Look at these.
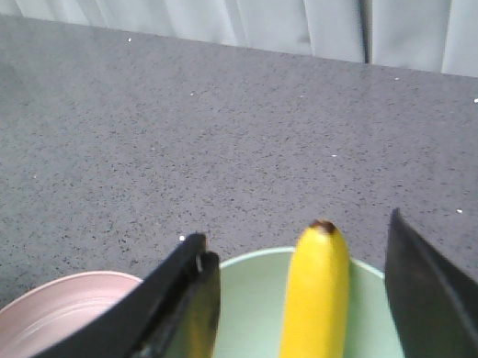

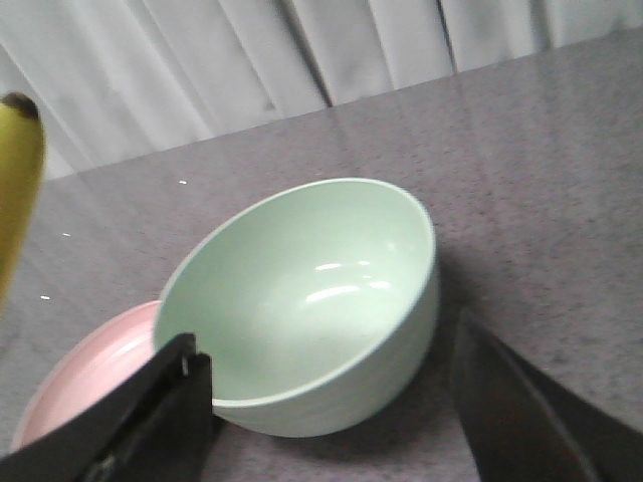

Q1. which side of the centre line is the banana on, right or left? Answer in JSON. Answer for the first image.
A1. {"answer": "right"}

